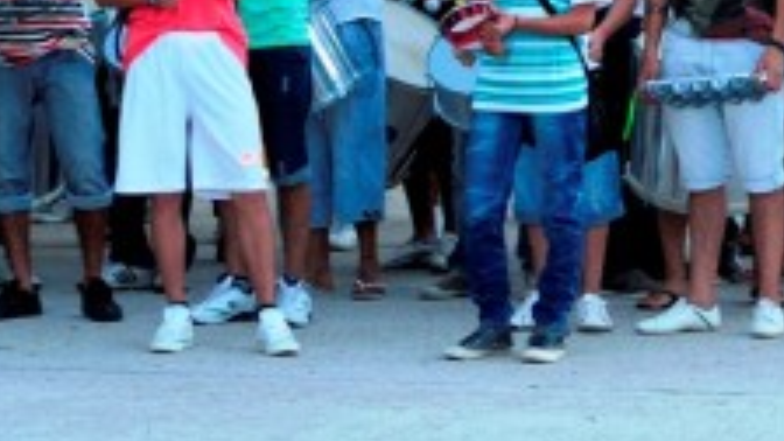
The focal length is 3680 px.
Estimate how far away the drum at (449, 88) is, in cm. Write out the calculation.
Opposite edges: (436, 35), (464, 129)
Actual size ~ 36.2 cm
Size in the image = sqrt((464 - 436)**2 + (129 - 35)**2) = 98 px
Depth = focal length * actual size / size in the image = 3680 * 36.2 / 98 = 1359.3 cm
